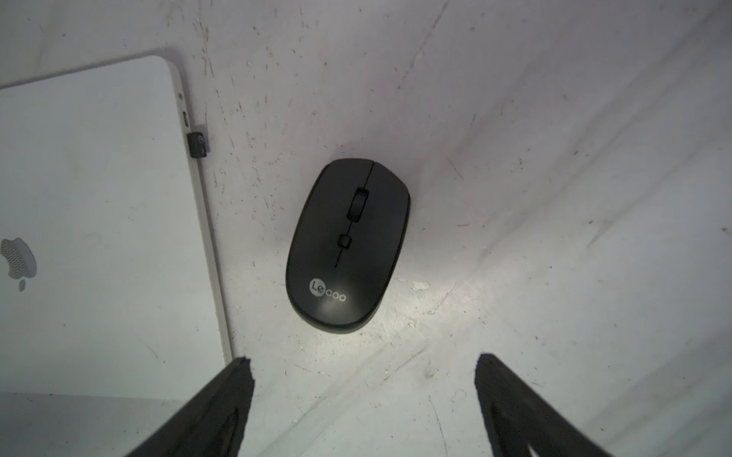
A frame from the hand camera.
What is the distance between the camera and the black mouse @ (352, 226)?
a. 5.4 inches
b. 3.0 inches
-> a
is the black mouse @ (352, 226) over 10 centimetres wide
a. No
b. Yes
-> a
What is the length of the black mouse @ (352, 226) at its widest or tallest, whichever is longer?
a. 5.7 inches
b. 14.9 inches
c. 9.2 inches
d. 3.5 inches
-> d
